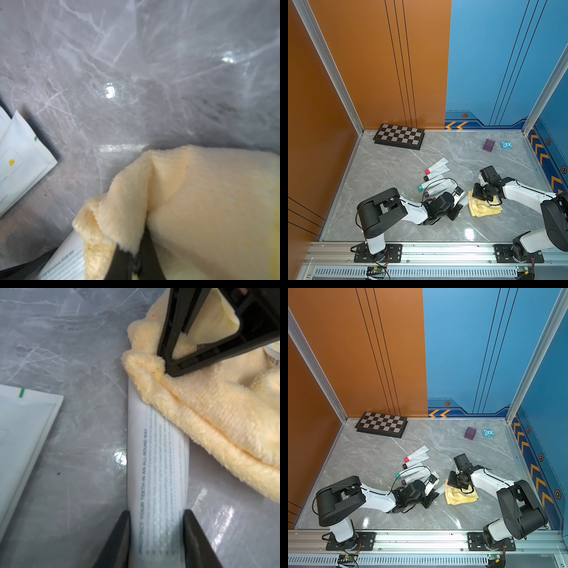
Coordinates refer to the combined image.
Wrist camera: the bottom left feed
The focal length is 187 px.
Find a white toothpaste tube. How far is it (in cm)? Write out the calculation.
Position in the image: (157, 458)
Opposite edges: (126, 481), (188, 482)
Span in pixels = sqrt((188 - 126)^2 + (482 - 481)^2) = 62 px
Physical span: about 3.3 cm
Depth = focal length * physical span / span in pixels = 187 * 3.3 / 62 = 10.0 cm
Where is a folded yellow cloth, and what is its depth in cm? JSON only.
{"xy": [238, 423], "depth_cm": 9.9}
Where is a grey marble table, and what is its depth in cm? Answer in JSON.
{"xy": [12, 322], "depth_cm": 13.6}
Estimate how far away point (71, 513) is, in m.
0.10
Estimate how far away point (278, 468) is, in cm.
9.8
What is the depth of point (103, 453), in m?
0.11
